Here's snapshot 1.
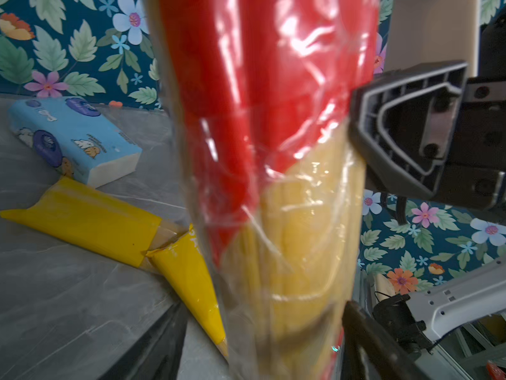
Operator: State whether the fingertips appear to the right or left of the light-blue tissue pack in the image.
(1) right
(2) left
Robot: 1
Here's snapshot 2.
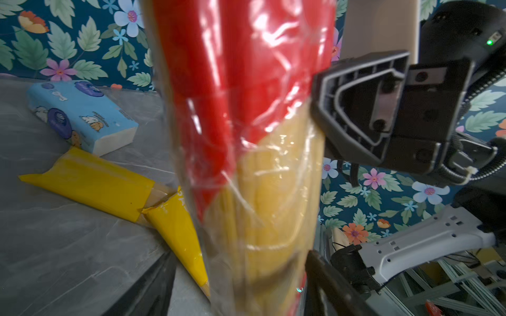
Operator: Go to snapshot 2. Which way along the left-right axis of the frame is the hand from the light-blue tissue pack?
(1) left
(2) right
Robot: 2
